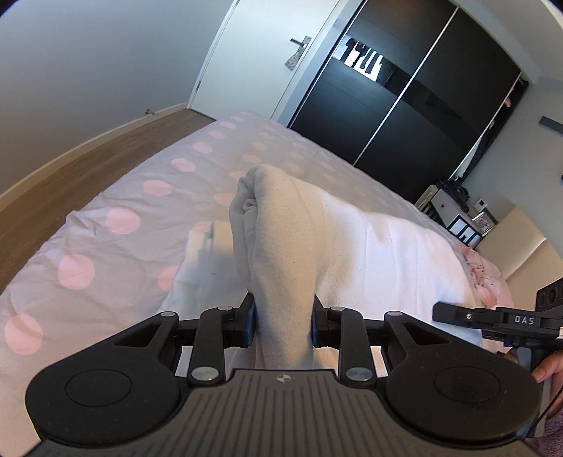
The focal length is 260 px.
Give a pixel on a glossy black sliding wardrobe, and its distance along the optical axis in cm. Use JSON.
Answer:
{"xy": [404, 105], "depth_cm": 196.0}

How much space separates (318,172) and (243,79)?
5.089 ft

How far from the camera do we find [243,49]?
1875 millimetres

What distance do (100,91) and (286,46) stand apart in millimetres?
1531

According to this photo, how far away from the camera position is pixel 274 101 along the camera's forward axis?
6.990ft

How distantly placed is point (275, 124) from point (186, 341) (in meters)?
1.454

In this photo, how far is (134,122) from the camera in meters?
1.554

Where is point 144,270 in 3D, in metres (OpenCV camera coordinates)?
(-0.240, 0.061, 0.407)

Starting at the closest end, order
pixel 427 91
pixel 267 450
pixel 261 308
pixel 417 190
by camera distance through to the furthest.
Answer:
pixel 267 450
pixel 261 308
pixel 427 91
pixel 417 190

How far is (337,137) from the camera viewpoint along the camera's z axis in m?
2.271

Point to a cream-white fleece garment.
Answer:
[369, 246]

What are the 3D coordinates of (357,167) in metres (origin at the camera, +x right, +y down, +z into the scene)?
(0.709, -0.649, 2.381)

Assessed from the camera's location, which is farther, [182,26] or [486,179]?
[486,179]

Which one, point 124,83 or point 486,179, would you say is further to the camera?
point 486,179

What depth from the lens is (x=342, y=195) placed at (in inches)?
41.68

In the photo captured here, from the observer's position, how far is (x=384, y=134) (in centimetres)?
215.7

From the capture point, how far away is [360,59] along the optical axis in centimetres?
181.4

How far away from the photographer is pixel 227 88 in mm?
2116

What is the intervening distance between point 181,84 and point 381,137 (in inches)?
73.09

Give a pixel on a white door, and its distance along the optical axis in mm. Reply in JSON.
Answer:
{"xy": [253, 60], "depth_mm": 1930}
